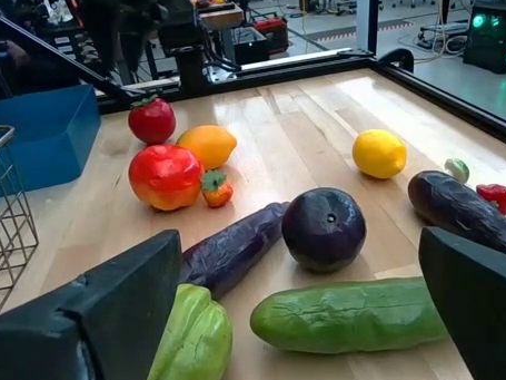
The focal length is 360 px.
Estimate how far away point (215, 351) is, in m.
0.211
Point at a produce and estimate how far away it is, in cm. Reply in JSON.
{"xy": [295, 314], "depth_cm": 22.4}
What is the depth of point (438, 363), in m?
0.221
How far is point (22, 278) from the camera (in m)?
0.327
